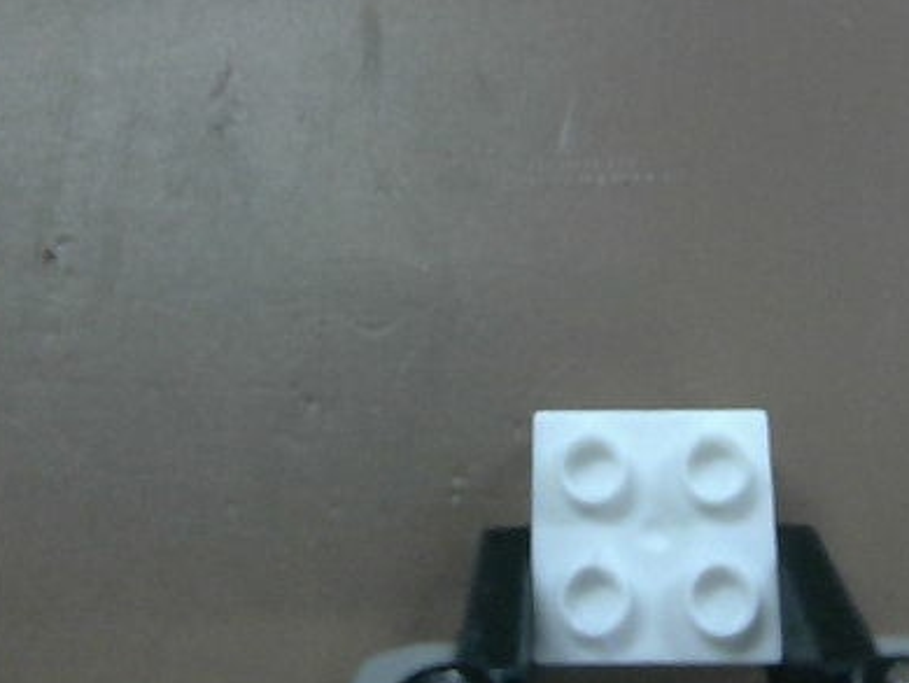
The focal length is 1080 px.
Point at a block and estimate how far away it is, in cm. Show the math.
Pixel: (653, 507)
Edges: (656, 411), (656, 663)
Size in the image = 663 - 411 = 252 px
Actual size ≈ 3.2 cm
Distance = focal length · actual size / size in the image = 1080 · 3.2 / 252 = 13.7 cm
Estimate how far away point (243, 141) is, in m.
0.180
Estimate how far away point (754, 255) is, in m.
0.174
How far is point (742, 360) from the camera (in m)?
0.168
